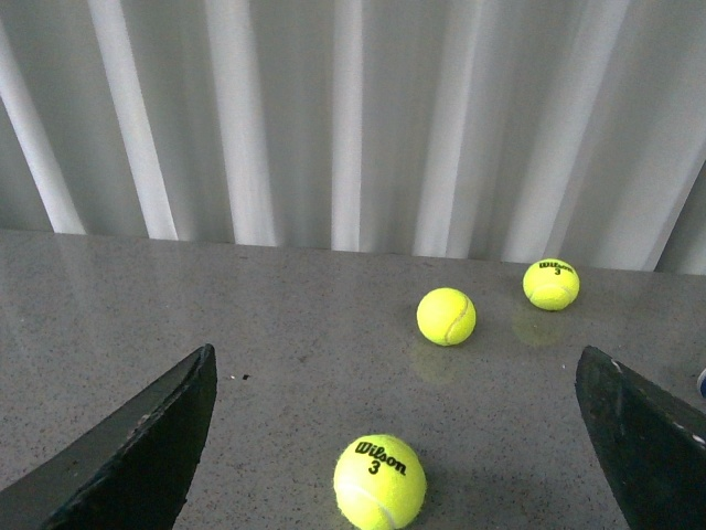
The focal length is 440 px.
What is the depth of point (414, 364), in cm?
48.2
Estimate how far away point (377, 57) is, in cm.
54.4
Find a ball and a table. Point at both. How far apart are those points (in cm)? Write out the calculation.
Ball: pixel (378, 483), depth ~ 30.3 cm
Table: pixel (166, 298), depth ~ 57.0 cm
Difference in the image plane ~ 28.3 cm
Depth difference = 57.0 - 30.3 = 26.7 cm
Distance = sqrt(difference in the image plane**2 + depth difference**2) = sqrt(28.3**2 + 26.7**2) = 38.9 cm
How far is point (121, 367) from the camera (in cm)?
46.1
